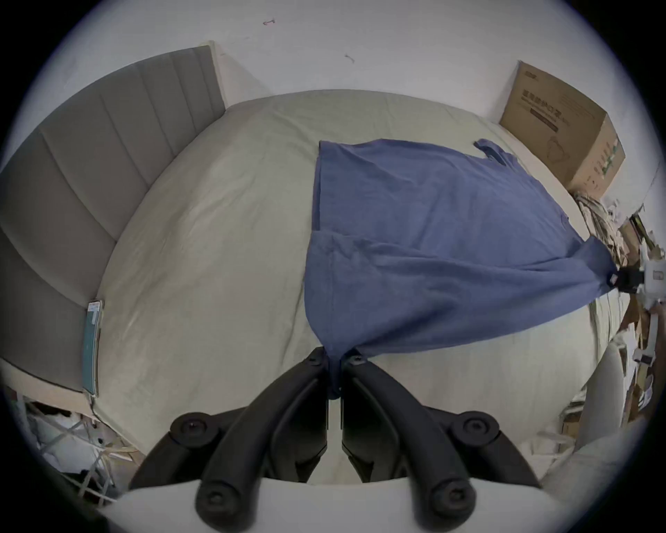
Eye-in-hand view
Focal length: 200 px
> Who's closer to the camera, pixel x=253, y=132 or pixel x=493, y=259?
Pixel x=493, y=259, I think.
> What's the camera's distance to pixel x=178, y=216?
Approximately 254 mm.
> Please report the distance between the lens and pixel x=282, y=152.
Roughly 325 mm from the viewpoint.
> Determine the distance from pixel x=282, y=152 to pixel x=178, y=216.
approx 221 mm
> How far away from the viewer does pixel x=306, y=394 sit?
It's about 67 mm away.
